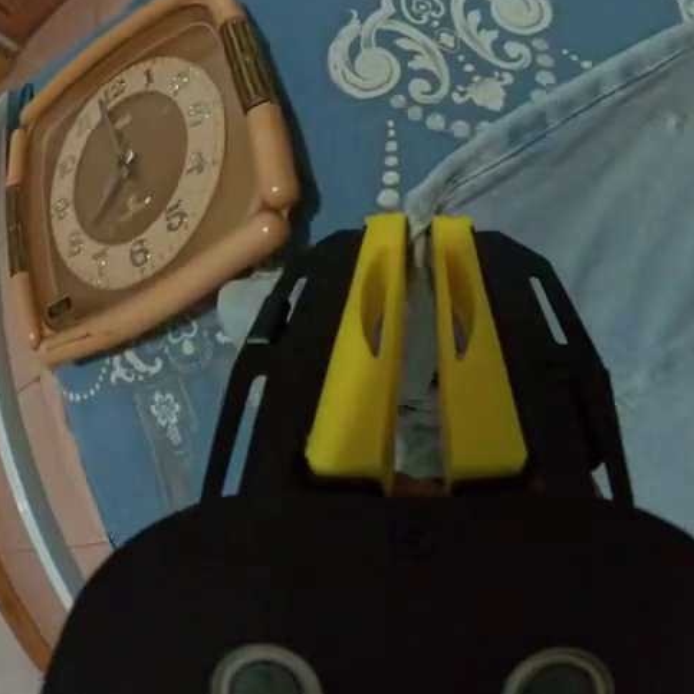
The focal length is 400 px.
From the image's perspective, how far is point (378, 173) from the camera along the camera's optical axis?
0.373 meters

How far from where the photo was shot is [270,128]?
0.332m

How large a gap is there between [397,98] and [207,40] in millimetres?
260

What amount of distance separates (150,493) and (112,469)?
6.4 cm

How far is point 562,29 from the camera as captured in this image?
0.981 ft

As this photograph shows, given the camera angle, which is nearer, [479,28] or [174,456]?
[479,28]

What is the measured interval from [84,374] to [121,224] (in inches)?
8.06

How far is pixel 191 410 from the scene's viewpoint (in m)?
0.449

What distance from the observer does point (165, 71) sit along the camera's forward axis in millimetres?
409

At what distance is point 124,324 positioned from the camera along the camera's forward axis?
0.387 meters

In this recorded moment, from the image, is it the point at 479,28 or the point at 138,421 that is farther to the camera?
the point at 138,421

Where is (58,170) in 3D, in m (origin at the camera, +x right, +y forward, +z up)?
(-0.424, 0.463, 0.214)

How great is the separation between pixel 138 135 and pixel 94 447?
40.0 centimetres

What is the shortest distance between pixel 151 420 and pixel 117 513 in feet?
0.516

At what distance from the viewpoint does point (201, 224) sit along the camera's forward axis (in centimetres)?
39.2

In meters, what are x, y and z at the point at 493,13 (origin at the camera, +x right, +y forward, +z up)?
(0.155, 0.319, 0.364)

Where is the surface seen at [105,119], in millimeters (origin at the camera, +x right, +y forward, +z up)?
(-342, 439, 276)

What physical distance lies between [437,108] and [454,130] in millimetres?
31

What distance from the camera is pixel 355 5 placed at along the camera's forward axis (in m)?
0.363

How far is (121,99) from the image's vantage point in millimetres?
432
